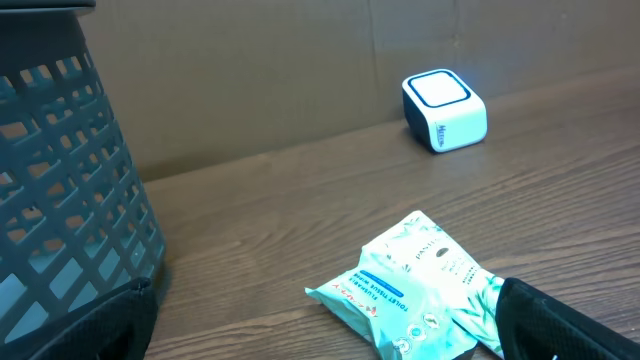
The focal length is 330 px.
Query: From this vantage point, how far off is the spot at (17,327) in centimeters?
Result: Somewhere near 17.7 cm.
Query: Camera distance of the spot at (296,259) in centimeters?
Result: 35.5 cm or so.
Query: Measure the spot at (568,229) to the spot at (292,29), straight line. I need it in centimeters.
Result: My estimate is 47.7 cm.
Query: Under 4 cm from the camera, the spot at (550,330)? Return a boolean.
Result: false
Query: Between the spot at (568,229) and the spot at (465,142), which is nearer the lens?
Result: The closer one is the spot at (568,229).
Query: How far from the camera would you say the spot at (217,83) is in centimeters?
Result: It's 57.7 cm away.
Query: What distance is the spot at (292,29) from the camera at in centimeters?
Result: Somewhere near 54.3 cm.
